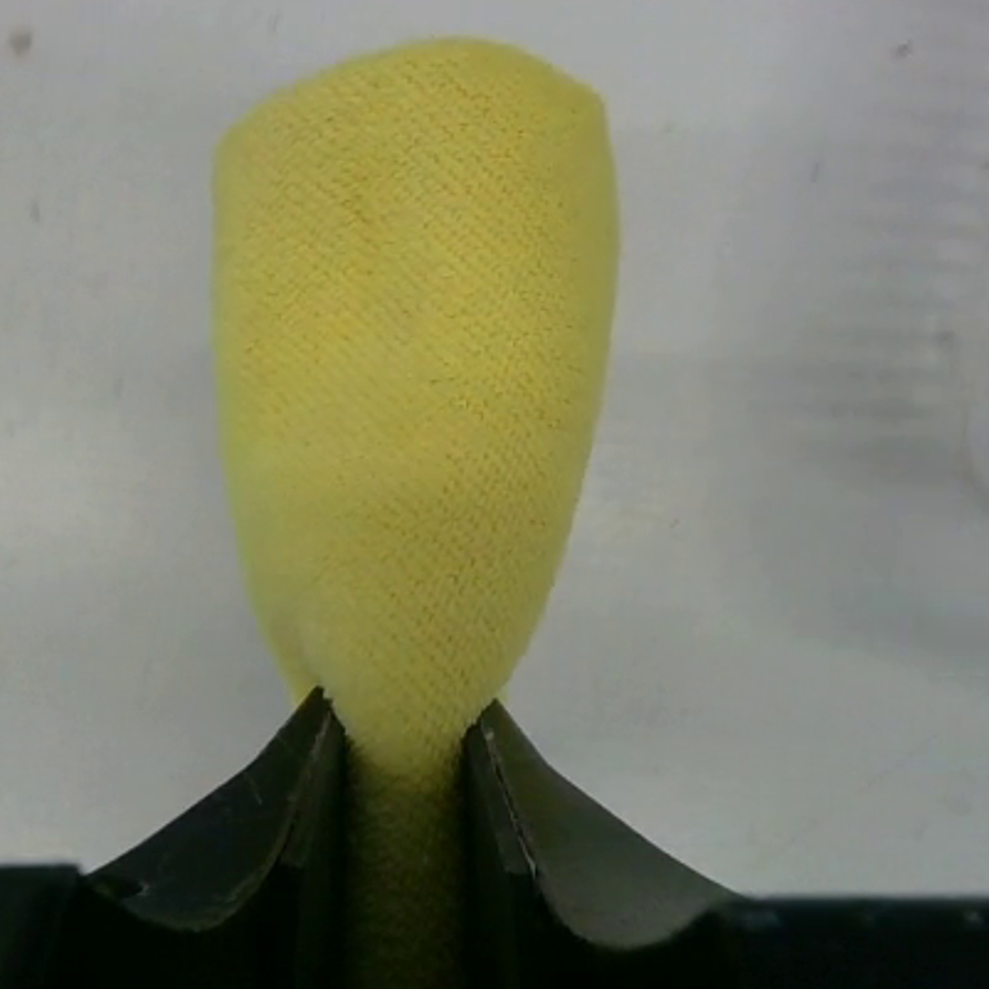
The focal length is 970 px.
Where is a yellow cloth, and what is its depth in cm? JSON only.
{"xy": [420, 220], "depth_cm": 11.8}
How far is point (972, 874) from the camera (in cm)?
27.6
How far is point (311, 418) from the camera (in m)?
0.123
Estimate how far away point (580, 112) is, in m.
0.127
